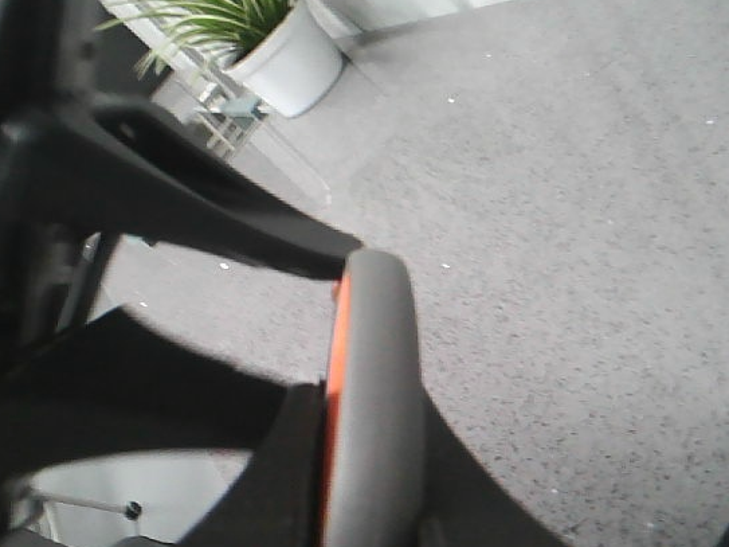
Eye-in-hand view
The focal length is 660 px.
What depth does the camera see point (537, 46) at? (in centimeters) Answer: About 70.5 centimeters from the camera.
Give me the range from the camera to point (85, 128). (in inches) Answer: About 5.3 inches from the camera.
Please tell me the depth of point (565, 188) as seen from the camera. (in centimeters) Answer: It's roughly 53.3 centimeters from the lens.
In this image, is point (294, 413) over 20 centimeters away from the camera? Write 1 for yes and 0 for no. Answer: 0
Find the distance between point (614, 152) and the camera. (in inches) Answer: Its depth is about 20.5 inches.
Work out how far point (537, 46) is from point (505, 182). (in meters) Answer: Straight line: 0.204 meters.
